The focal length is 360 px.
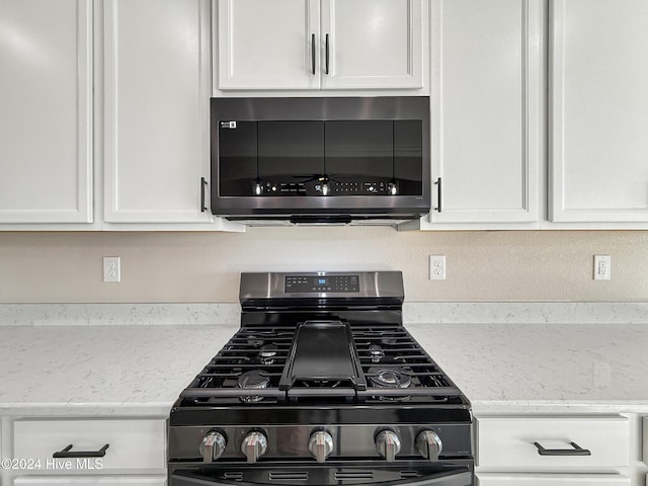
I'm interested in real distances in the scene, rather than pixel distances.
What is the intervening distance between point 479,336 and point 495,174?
63 cm

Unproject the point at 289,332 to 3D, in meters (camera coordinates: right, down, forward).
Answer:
(-0.14, 0.36, 1.48)

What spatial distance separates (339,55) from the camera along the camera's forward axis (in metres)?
1.31

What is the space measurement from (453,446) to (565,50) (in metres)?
1.39

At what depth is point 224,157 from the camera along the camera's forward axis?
129 centimetres

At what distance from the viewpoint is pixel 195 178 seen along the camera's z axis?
53.1 inches

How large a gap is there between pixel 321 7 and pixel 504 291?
55.0 inches

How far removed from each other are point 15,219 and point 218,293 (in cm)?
80

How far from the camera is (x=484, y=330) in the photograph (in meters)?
1.53

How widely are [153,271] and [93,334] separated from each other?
0.34m

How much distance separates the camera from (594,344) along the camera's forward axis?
1.35 meters

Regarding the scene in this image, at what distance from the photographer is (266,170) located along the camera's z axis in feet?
4.19

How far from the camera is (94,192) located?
4.46ft

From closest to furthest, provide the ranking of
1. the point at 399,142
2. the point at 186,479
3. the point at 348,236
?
the point at 186,479
the point at 399,142
the point at 348,236

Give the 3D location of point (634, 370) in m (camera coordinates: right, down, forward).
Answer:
(0.96, 0.39, 1.12)

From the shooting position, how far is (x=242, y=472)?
2.95 ft

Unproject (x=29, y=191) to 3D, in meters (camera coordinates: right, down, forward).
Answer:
(-1.09, -0.19, 1.34)

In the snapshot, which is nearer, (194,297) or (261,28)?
(261,28)

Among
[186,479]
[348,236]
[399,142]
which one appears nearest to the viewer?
[186,479]

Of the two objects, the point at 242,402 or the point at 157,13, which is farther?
the point at 157,13

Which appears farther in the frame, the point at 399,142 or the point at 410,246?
the point at 410,246

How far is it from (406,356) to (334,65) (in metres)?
1.04

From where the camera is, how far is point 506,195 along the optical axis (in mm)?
1337
